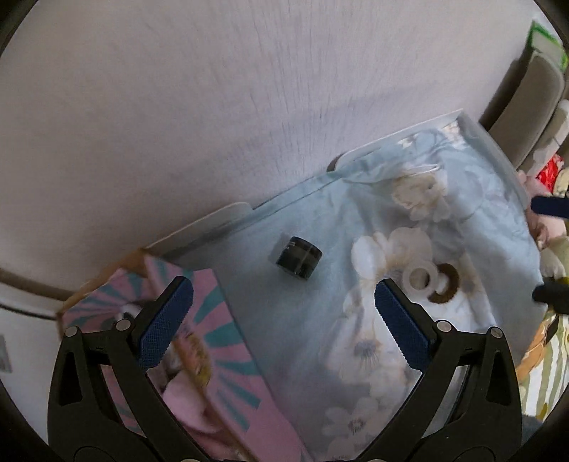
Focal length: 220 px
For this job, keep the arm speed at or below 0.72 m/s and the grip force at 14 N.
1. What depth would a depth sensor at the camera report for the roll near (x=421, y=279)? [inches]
7.9 in
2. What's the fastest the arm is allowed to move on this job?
0.72 m/s
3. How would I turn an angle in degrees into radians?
Multiply the degrees by pi and divide by 180.
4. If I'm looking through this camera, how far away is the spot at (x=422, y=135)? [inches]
10.6 in
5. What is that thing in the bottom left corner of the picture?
An open box with patterned sides
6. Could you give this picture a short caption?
A black gripper hovers over a blue floral cloth with a few small objects on it.
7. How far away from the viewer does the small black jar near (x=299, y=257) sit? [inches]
8.2 in
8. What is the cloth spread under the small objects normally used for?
It is normally used to cover and protect a surface while making it look nicer.
